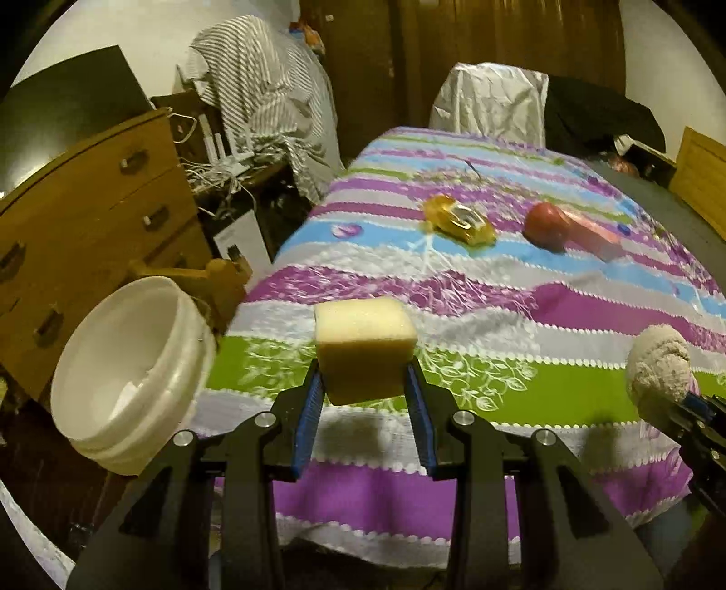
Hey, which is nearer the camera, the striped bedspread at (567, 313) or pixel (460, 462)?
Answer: That would be pixel (460, 462).
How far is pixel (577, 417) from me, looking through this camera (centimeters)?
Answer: Depth: 15.5 cm.
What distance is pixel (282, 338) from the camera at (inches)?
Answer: Looks like 9.2 in.
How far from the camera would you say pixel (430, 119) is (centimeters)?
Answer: I'd estimate 169.1 cm.
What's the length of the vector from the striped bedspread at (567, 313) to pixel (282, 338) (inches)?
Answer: Approximately 11.2 in.
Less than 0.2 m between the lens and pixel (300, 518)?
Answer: Yes.
